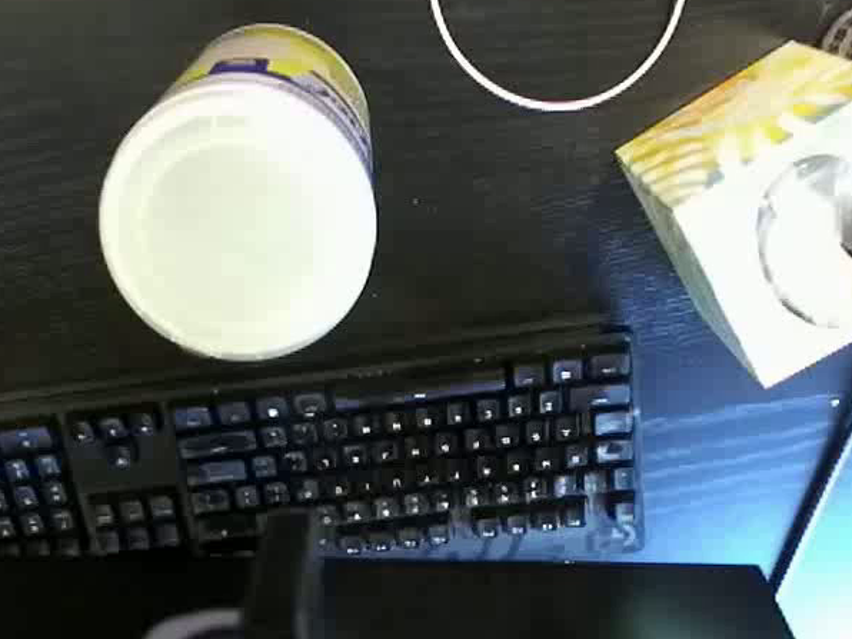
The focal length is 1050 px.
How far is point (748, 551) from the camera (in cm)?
74.2
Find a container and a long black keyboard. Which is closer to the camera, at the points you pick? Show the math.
Container: at (236, 195), depth ≈ 40.1 cm
Long black keyboard: at (452, 452), depth ≈ 64.8 cm
Depths: 40.1 < 64.8
Closer: container
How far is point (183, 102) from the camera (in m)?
0.389
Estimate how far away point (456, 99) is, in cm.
59.0
